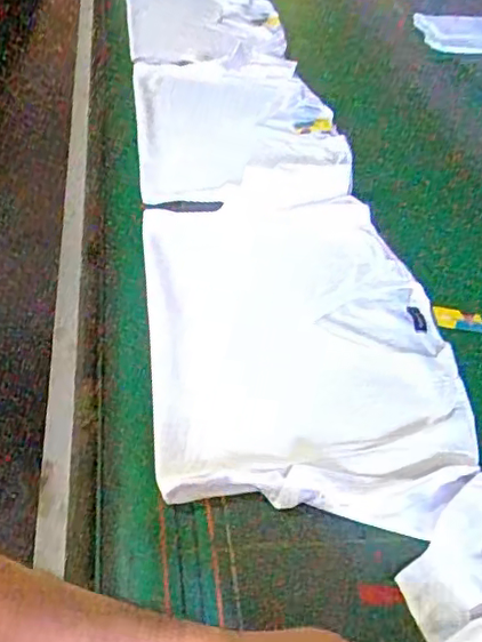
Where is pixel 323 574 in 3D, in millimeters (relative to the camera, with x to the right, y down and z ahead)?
(77, 234, 596)

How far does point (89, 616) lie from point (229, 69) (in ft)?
3.89

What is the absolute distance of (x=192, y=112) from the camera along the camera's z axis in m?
1.38

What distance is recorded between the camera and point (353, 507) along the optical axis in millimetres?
644

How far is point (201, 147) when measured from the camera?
1399mm

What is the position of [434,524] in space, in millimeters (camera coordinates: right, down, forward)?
(190, 200, 637)

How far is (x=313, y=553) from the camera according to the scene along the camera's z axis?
61.2cm

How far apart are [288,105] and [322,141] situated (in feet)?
0.40

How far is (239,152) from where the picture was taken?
53.35 inches

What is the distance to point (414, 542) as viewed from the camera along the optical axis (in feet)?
2.05

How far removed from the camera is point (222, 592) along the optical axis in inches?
22.65

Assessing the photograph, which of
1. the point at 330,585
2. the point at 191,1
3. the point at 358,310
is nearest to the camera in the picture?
the point at 330,585

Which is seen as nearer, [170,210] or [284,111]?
[170,210]

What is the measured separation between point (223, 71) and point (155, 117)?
0.540ft

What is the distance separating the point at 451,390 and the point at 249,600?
13.95 inches

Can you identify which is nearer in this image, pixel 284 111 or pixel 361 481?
pixel 361 481

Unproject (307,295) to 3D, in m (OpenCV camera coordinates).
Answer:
(0.092, -0.034, 0.918)

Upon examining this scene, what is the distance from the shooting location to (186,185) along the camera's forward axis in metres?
1.45

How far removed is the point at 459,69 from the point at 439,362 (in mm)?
1149

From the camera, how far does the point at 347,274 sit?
94.6cm

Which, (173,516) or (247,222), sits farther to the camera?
(247,222)

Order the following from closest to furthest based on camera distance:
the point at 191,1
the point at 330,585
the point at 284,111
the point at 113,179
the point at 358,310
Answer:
1. the point at 330,585
2. the point at 358,310
3. the point at 113,179
4. the point at 284,111
5. the point at 191,1

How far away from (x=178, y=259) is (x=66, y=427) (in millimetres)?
337
